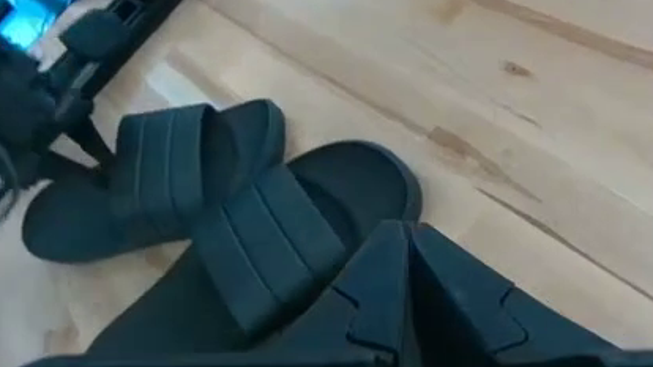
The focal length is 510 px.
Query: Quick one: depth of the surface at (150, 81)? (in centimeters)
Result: 52.0
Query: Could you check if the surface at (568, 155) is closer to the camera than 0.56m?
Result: yes
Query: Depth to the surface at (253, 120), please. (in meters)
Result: 0.405
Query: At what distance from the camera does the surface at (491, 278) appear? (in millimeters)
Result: 77
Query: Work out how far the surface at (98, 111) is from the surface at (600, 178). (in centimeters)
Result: 47.2
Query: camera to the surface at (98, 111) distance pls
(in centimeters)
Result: 54.0
